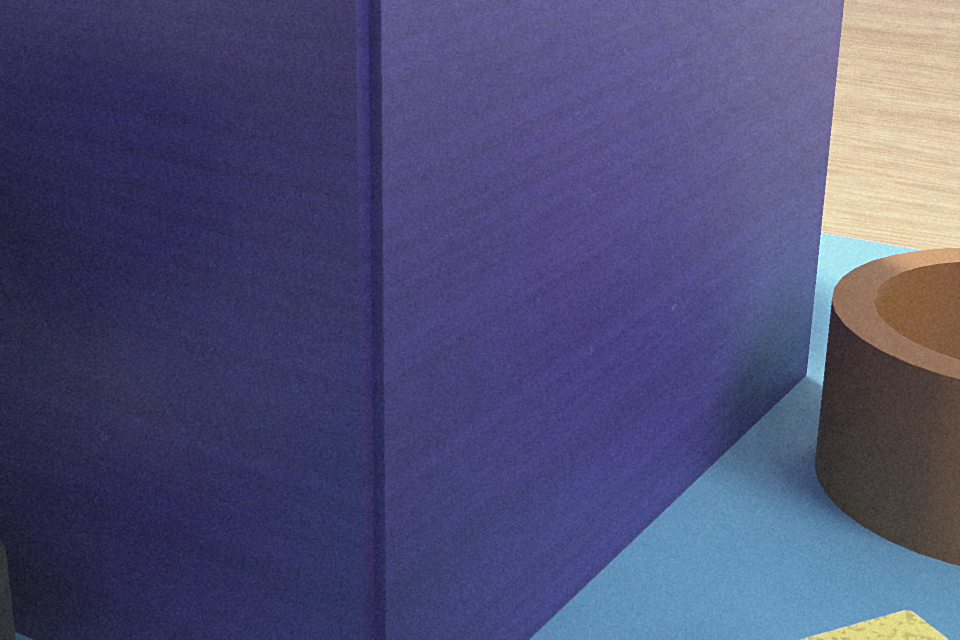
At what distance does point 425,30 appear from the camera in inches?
10.95

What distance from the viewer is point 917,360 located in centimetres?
39.3

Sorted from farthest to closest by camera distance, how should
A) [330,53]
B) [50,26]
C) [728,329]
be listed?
[728,329], [50,26], [330,53]

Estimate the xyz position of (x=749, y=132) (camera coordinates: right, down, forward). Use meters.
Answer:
(0.068, -0.047, 0.416)

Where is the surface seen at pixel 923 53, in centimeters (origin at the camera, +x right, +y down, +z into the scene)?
(103.5, -62.2, 387.4)

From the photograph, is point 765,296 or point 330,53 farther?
point 765,296

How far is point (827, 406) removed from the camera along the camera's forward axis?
0.429 metres

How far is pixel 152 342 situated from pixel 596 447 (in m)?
0.111

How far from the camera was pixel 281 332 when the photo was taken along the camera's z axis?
295 millimetres

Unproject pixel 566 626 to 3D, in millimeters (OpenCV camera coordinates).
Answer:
(19, 69, 373)

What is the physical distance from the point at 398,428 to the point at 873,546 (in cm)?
16.0

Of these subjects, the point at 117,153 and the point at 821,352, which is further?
the point at 821,352

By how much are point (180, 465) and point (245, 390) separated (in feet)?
0.087

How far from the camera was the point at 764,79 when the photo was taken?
1.368ft

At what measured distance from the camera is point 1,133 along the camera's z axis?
0.317m

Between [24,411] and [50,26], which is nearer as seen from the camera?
[50,26]

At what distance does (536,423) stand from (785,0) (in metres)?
0.140

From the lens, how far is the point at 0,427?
34.7 cm

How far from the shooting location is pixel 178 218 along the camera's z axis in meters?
0.300

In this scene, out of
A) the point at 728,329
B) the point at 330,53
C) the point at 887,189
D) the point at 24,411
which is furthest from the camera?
the point at 887,189

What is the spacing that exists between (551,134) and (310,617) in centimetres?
10.4

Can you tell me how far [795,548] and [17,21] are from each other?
221 millimetres

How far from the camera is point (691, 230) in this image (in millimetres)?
397
